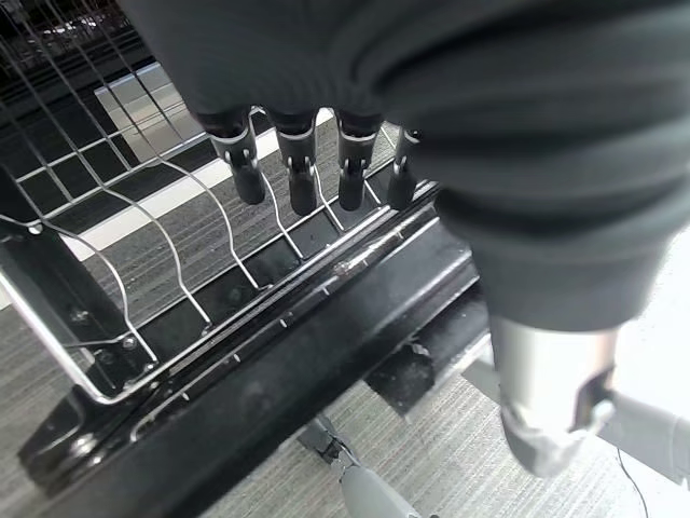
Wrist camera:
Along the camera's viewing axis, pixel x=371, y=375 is 127 millimetres out.
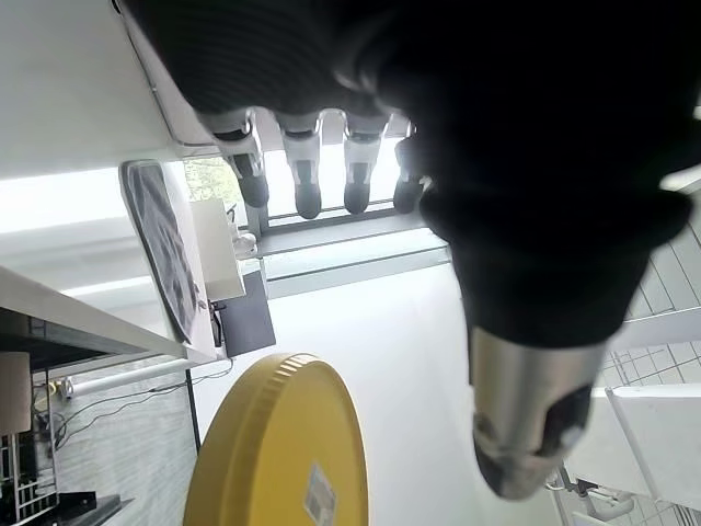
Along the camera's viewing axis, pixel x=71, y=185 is 279 millimetres out.
